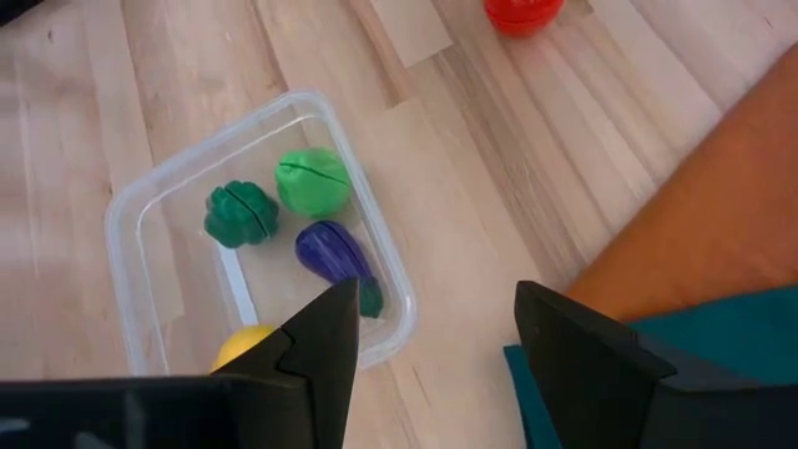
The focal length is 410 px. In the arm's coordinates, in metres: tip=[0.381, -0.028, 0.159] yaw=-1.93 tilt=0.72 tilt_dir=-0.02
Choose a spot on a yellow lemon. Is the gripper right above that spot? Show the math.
Yellow lemon: pixel (251, 331)
Where the gripper would land: (482, 333)
Error right in the image ≈ -0.140 m
Error up in the image ≈ 0.001 m
Image right, in the arm's axes = (cos(yaw), sin(yaw)) = (cos(-1.93), sin(-1.93)) = (-0.352, -0.936)
Image up, in the arm's axes = (-sin(yaw), cos(yaw)) = (0.936, -0.352)
Move = error right · image right + error up · image up = -0.140 · (-0.352, -0.936) + 0.001 · (0.936, -0.352) = (0.050, 0.131) m
New position = tip + move = (0.381, -0.028) + (0.050, 0.131) = (0.431, 0.103) m
Distance to move = √(0.050² + 0.131²) = 0.140 m
Lined up (within 0.02 m)? 0.140 ≥ 0.02, so no
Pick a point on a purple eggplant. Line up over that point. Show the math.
Purple eggplant: pixel (328, 250)
Where the gripper would land: (482, 333)
Error right in the image ≈ -0.089 m
Error up in the image ≈ 0.050 m
Image right, in the arm's axes = (cos(yaw), sin(yaw)) = (cos(-1.93), sin(-1.93)) = (-0.352, -0.936)
Image up, in the arm's axes = (-sin(yaw), cos(yaw)) = (0.936, -0.352)
Move = error right · image right + error up · image up = -0.089 · (-0.352, -0.936) + 0.050 · (0.936, -0.352) = (0.078, 0.066) m
New position = tip + move = (0.381, -0.028) + (0.078, 0.066) = (0.459, 0.038) m
Distance to move = √(0.078² + 0.066²) = 0.102 m
Already lined up (within 0.02 m)? 0.102 ≥ 0.02, so no
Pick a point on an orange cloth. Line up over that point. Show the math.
Orange cloth: pixel (705, 248)
Where the gripper would land: (482, 333)
Error right in the image ≈ 0.128 m
Error up in the image ≈ 0.044 m
Image right, in the arm's axes = (cos(yaw), sin(yaw)) = (cos(-1.93), sin(-1.93)) = (-0.352, -0.936)
Image up, in the arm's axes = (-sin(yaw), cos(yaw)) = (0.936, -0.352)
Move = error right · image right + error up · image up = 0.128 · (-0.352, -0.936) + 0.044 · (0.936, -0.352) = (-0.004, -0.135) m
New position = tip + move = (0.381, -0.028) + (-0.004, -0.135) = (0.377, -0.163) m
Distance to move = √((-0.004)² + (-0.135)²) = 0.135 m
Already lined up (within 0.02 m)? 0.135 ≥ 0.02, so no
